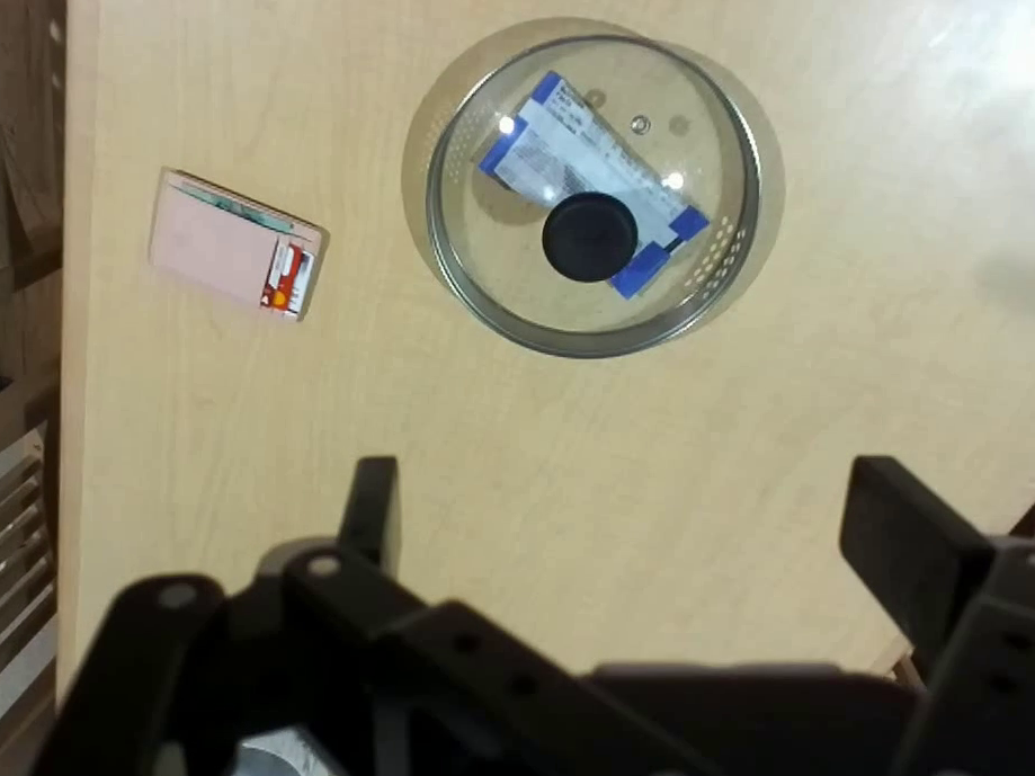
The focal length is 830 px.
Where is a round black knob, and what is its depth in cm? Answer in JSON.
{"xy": [589, 229], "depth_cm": 46.7}
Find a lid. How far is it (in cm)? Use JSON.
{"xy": [595, 181], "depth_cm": 51.3}
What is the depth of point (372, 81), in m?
0.516
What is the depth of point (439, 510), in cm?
68.9
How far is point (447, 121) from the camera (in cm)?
52.3
